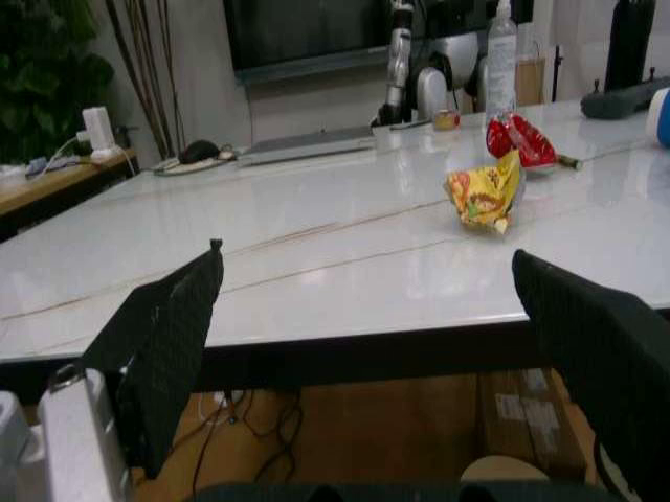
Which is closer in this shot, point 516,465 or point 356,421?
point 516,465

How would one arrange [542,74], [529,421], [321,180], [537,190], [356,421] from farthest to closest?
[542,74], [356,421], [529,421], [321,180], [537,190]

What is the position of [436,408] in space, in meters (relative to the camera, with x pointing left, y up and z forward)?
(-0.375, -0.423, 1.240)

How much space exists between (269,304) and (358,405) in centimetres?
109.0

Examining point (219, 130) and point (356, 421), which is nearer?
point (356, 421)

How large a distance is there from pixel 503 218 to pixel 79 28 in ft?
9.039

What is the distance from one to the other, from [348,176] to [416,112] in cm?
60.3

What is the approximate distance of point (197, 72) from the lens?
250.6 centimetres

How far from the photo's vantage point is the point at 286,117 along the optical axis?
2.555 m

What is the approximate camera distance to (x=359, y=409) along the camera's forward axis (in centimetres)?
128.1

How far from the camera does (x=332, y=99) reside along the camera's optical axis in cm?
249.9

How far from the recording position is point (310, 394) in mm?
1364

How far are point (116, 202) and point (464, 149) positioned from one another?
2.219 feet

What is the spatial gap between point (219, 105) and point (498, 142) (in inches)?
95.99

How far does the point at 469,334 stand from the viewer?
246 mm

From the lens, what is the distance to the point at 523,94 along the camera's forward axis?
7.016 feet

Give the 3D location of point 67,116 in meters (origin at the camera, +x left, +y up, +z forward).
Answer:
(1.680, 0.652, 2.121)

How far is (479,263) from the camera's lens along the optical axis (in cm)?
29.8

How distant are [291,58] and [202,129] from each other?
83.5 centimetres

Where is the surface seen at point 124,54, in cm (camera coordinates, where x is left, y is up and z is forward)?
(134.0, 95.6, 215.0)

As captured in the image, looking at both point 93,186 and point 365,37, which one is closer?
point 93,186

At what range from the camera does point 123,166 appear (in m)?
1.548

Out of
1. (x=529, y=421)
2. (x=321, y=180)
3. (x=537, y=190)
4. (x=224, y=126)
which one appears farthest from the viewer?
(x=224, y=126)
